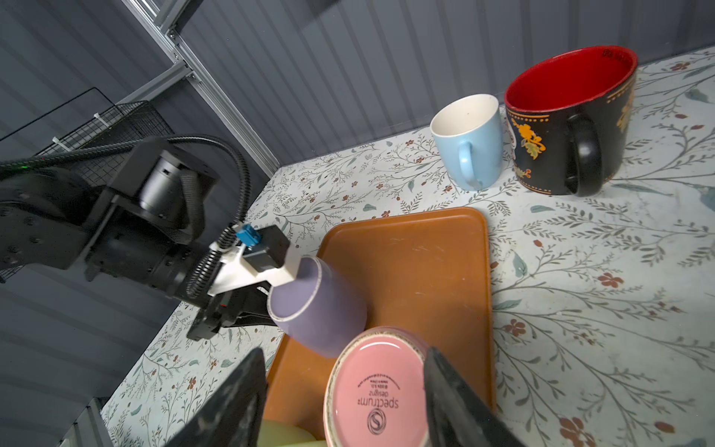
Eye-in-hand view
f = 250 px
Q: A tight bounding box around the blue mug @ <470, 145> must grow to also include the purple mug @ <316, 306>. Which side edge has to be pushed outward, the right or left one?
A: left
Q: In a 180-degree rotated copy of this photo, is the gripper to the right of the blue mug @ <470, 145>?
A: yes
